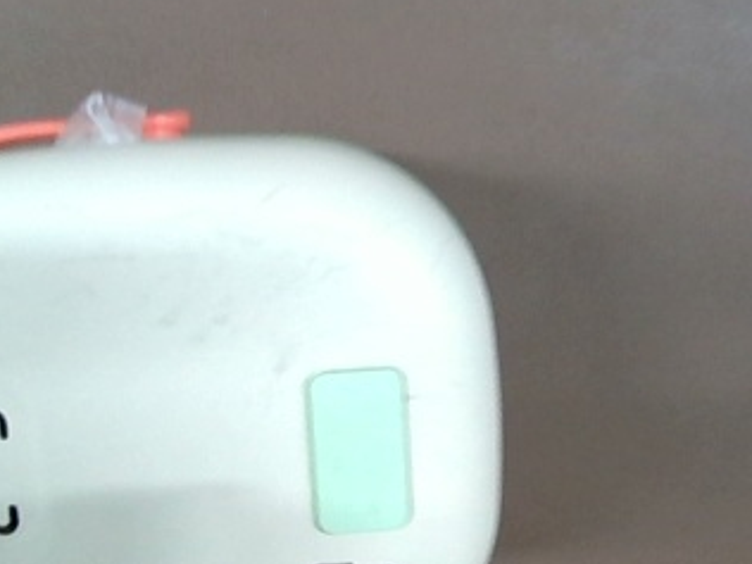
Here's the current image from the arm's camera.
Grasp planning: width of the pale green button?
25 mm
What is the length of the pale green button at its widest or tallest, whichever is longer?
41 mm
